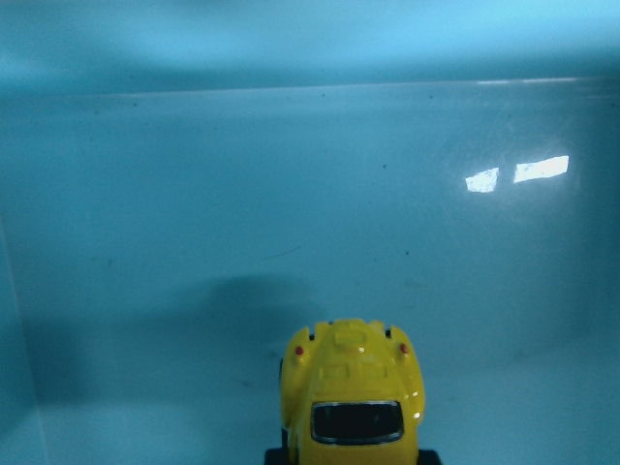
Input: Now determine: the spot at (x=521, y=388) or the bin floor @ (x=292, y=193), which is farther from the camera?
1) the bin floor @ (x=292, y=193) 2) the spot at (x=521, y=388)
Output: 2)
Input: Distance from the spot at (x=322, y=209) to the bin floor @ (x=292, y=193), in millimeters? Roughly is fine.
Output: 14 mm
Input: Depth of the spot at (x=19, y=182) from the viewer?
1) 81 mm 2) 176 mm
Output: 2)
Input: need distance the spot at (x=405, y=206) to the spot at (x=362, y=414)
1) 97 mm 2) 180 mm
Output: 1)
Input: need distance the spot at (x=290, y=319) to the spot at (x=81, y=364)
1) 519 mm 2) 163 mm 3) 91 mm 4) 291 mm
Output: 3)
Input: Work out whether the spot at (x=290, y=319) or the spot at (x=362, y=414) is the more distant one.
1) the spot at (x=362, y=414) 2) the spot at (x=290, y=319)
Output: 2)
Input: Let me check the distance from the spot at (x=521, y=388) to the spot at (x=19, y=182).
1) 123 mm 2) 238 mm
Output: 2)
